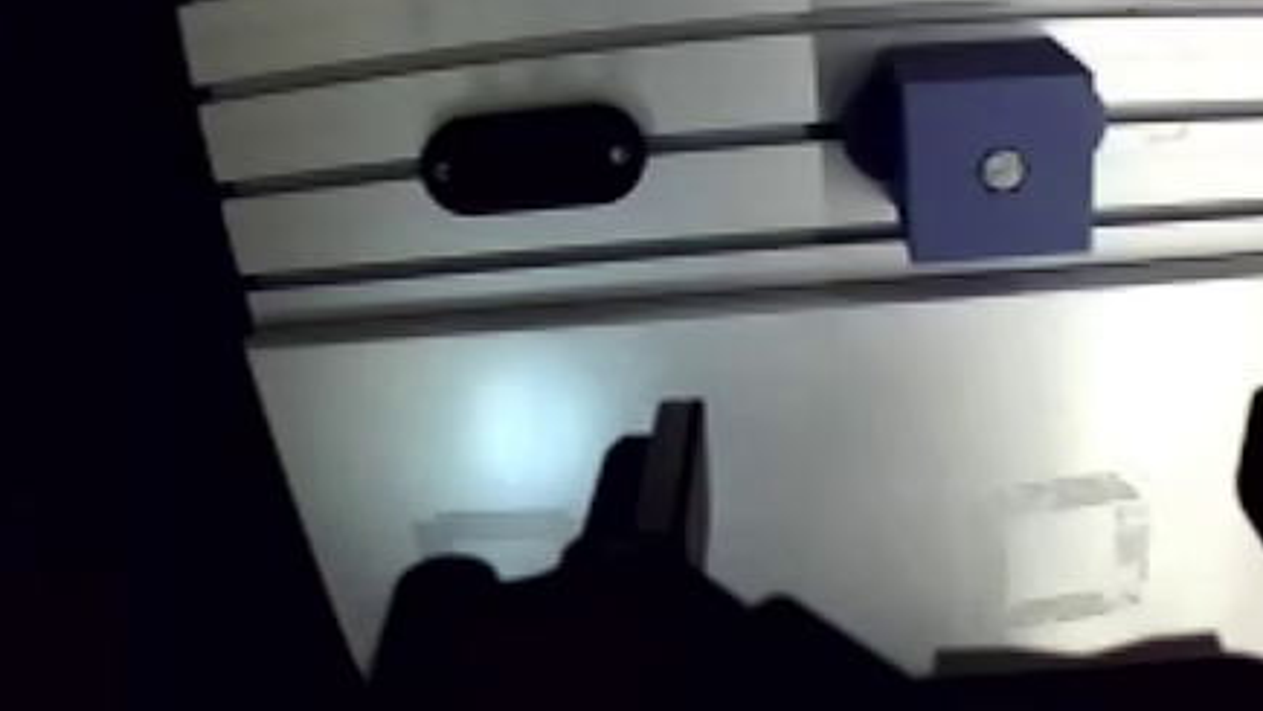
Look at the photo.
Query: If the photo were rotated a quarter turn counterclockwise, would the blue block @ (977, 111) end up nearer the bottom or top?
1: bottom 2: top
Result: 2
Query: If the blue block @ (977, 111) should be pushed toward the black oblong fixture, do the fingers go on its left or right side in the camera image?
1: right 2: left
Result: 1
